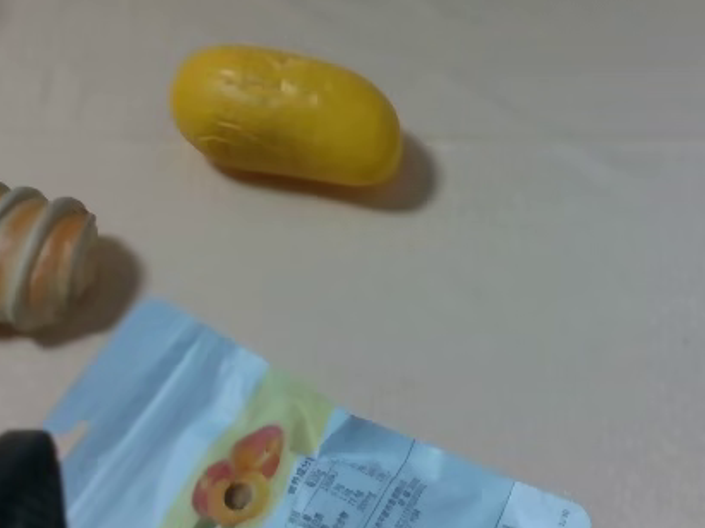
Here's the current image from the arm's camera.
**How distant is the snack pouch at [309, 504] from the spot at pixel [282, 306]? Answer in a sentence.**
The spot at pixel [282, 306] and the snack pouch at [309, 504] sit about 11.5 centimeters from each other.

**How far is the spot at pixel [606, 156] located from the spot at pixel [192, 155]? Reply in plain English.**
Straight-line distance, the spot at pixel [606, 156] to the spot at pixel [192, 155]: 20.5 centimeters.

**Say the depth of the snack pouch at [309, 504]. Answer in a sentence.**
Seen from the camera, the snack pouch at [309, 504] lies at a depth of 36.5 centimeters.

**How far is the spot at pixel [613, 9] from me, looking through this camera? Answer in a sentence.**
Measured from the camera, the spot at pixel [613, 9] is 56.8 centimeters away.

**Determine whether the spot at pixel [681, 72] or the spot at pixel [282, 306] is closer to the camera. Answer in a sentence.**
Between the spot at pixel [681, 72] and the spot at pixel [282, 306], the one that comes first in depth is the spot at pixel [282, 306].

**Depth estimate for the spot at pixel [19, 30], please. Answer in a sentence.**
The estimated depth of the spot at pixel [19, 30] from the camera is 60.0 centimeters.

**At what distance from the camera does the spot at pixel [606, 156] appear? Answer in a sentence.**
Along the camera's viewing axis, the spot at pixel [606, 156] is 49.7 centimeters out.

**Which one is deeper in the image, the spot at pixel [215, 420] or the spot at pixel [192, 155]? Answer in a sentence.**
Out of the spot at pixel [192, 155] and the spot at pixel [215, 420], the one further from the camera is the spot at pixel [192, 155].

